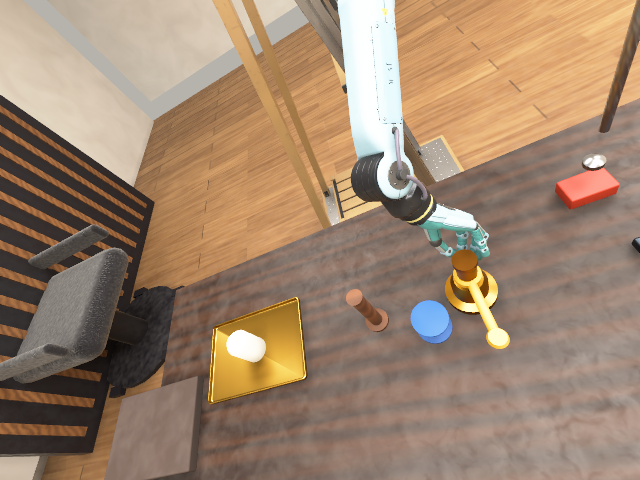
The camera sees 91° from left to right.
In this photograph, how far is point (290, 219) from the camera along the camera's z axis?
2191mm

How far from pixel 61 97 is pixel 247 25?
2.448 m

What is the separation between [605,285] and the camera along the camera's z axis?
0.598 m

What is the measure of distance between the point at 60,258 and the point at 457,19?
3.321 m

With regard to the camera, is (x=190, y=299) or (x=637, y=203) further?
(x=190, y=299)

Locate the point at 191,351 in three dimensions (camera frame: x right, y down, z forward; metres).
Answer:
(-0.397, 0.345, 0.976)

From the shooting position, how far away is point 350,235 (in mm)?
926

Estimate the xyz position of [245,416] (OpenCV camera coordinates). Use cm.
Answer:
(-18.6, 44.1, 79.0)

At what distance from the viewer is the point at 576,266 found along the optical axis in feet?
2.080

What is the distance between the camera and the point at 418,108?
2.174m

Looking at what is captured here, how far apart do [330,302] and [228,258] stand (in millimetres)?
1590

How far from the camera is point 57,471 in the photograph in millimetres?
1994

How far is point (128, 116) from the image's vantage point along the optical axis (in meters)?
3.978

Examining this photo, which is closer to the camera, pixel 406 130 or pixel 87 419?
pixel 406 130

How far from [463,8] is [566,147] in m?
2.442

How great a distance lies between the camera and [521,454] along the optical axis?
21.03 inches

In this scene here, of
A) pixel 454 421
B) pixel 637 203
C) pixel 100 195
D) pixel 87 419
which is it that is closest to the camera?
pixel 454 421

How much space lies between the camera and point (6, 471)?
180.7 centimetres

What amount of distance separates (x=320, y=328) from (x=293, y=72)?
10.340 feet

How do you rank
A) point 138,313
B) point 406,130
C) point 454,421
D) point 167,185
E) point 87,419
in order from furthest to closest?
point 167,185 > point 138,313 > point 87,419 > point 406,130 > point 454,421

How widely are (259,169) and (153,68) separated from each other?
326.3cm

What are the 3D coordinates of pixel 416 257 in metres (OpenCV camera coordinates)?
(0.244, 0.044, 0.798)

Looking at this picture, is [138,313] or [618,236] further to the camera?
[138,313]
